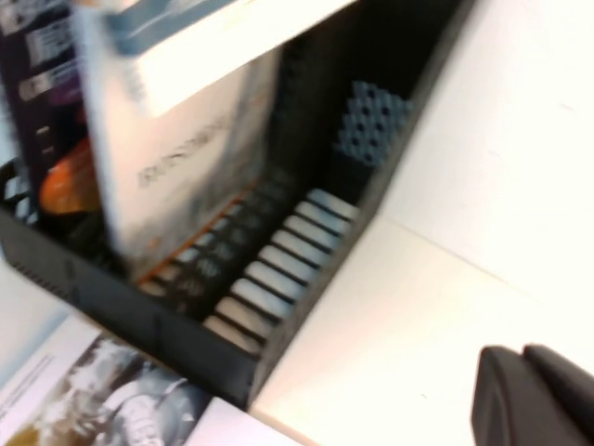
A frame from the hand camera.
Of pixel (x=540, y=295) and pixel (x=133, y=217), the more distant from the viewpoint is pixel (x=540, y=295).
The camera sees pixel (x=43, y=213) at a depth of 456 mm.
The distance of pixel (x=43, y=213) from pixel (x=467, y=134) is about 354 mm.
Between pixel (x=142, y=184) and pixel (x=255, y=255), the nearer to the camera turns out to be pixel (x=142, y=184).
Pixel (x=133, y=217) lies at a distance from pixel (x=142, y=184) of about 32 mm.
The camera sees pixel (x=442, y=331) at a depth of 524 mm.
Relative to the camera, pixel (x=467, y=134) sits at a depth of 476 mm.
